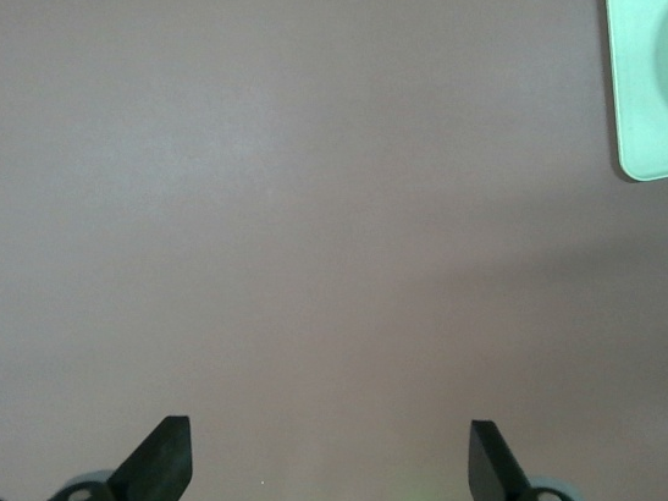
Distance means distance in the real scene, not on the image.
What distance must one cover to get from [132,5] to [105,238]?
296 mm

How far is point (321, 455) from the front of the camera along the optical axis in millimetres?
689

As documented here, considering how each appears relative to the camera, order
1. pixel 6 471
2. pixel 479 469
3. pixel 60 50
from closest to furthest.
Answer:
1. pixel 479 469
2. pixel 60 50
3. pixel 6 471

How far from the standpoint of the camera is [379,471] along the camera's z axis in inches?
27.09

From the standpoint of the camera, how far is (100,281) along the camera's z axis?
664mm

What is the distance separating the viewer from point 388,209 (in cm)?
62.5

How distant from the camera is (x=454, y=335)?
647mm

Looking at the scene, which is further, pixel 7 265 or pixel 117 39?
pixel 7 265

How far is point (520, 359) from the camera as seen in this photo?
647mm

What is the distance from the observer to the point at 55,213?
652mm

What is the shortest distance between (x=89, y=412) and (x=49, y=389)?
66 mm

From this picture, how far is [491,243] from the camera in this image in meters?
0.623

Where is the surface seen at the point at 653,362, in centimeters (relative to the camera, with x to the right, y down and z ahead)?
(45.2, 15.8, 63.4)

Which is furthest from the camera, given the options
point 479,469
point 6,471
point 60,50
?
point 6,471

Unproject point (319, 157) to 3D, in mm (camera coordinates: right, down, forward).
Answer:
(-18, -120, 619)

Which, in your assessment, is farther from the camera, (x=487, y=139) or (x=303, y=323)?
(x=303, y=323)

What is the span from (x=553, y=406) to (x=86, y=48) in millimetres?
787

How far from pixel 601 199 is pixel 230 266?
1.650 feet

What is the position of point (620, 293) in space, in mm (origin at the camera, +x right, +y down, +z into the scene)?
(394, 59, 623)

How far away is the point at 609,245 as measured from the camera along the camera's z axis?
0.614m

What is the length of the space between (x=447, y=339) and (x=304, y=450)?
0.268 metres

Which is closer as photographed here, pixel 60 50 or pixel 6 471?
pixel 60 50

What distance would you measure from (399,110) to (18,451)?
0.738 metres
